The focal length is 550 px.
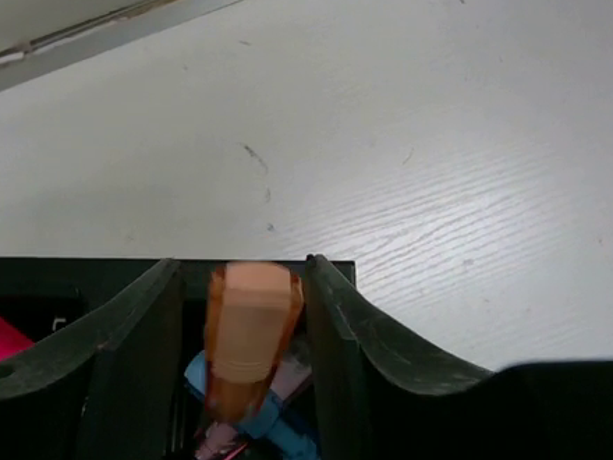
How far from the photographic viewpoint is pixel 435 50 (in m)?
0.363

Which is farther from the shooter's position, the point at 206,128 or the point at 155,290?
the point at 206,128

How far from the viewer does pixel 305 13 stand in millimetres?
381

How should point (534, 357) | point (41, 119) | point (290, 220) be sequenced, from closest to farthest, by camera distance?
point (534, 357)
point (290, 220)
point (41, 119)

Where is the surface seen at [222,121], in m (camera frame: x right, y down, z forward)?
(-0.057, -0.073, 0.365)

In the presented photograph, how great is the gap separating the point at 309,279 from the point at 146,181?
0.257 metres

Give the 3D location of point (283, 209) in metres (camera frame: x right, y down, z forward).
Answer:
(-0.015, -0.013, 0.344)

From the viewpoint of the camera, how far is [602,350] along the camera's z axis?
30.8 centimetres

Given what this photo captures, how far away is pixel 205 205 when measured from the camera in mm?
350

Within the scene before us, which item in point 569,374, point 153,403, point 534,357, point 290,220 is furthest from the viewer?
point 290,220

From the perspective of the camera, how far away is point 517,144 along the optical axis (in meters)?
0.342

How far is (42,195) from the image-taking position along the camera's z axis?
1.191 ft

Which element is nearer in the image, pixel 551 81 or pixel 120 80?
pixel 551 81

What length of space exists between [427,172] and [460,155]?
2.3cm

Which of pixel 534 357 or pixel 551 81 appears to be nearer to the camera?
pixel 534 357

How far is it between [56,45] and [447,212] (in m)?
0.314

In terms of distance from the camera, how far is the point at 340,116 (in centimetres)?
35.8

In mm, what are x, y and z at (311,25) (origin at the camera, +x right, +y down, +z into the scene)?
(3, -142, 378)

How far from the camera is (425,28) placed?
36.8 cm

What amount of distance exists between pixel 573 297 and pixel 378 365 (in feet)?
0.903

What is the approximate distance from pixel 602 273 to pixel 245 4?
28.8 cm

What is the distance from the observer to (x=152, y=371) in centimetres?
10.5

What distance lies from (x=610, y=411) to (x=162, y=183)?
1.130 feet
